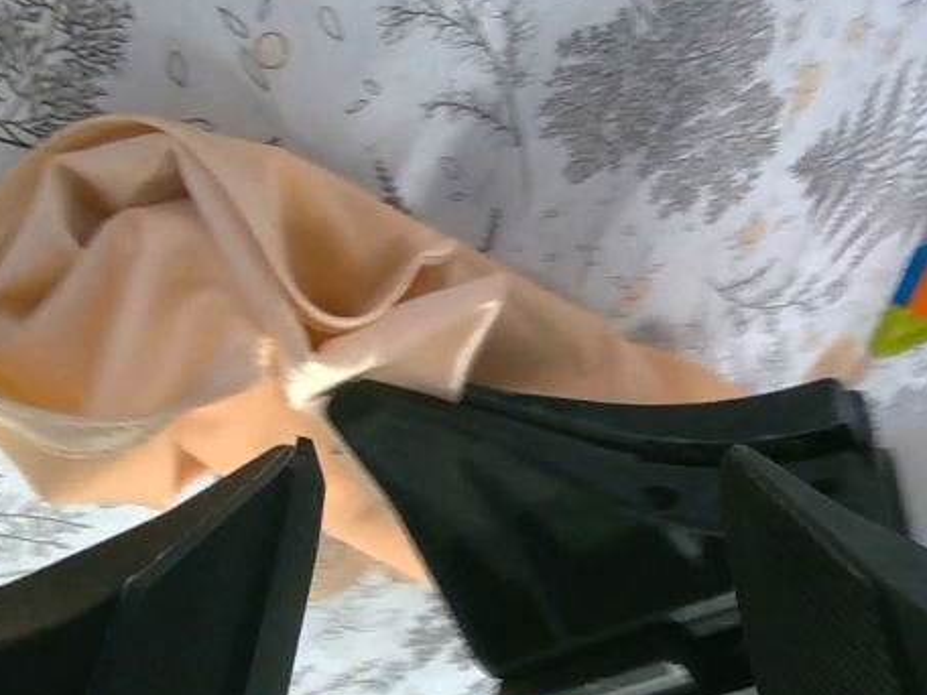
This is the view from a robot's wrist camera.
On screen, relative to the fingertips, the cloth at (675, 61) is higher.
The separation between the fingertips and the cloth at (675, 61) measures 15.4 cm.
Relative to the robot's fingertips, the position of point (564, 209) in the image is higher.
